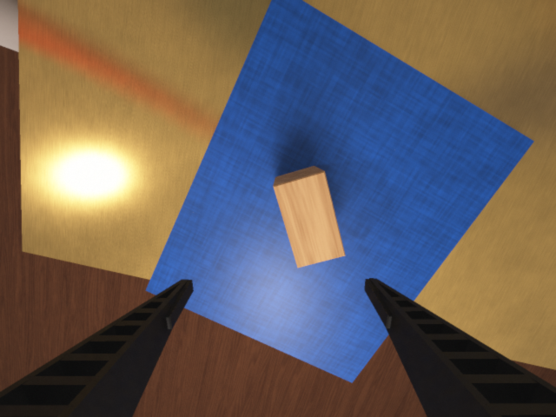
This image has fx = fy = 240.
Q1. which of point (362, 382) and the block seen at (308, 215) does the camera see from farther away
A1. point (362, 382)

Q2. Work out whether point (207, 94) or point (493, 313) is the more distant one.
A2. point (493, 313)

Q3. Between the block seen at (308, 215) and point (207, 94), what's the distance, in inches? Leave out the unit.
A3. 8.3

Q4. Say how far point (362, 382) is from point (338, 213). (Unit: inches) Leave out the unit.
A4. 61.5

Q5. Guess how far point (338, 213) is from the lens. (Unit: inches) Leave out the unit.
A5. 13.8

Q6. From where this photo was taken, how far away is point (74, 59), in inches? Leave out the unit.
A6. 12.2

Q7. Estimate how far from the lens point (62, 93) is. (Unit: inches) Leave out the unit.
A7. 12.6

